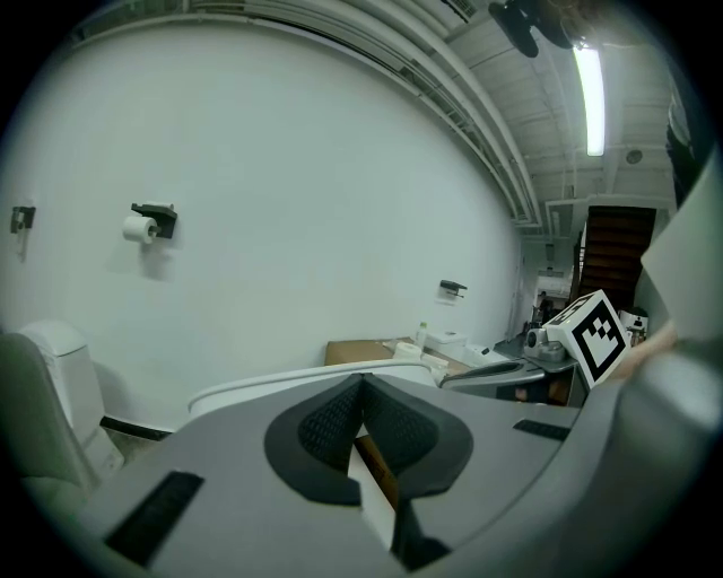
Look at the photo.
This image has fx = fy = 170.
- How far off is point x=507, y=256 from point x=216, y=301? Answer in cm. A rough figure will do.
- 337 cm
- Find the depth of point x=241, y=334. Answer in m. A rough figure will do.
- 0.62 m
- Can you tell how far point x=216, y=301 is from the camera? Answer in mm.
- 562 mm
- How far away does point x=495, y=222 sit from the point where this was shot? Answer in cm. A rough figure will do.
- 180 cm
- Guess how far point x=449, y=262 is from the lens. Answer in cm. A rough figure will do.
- 128 cm
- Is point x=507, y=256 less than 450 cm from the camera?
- yes
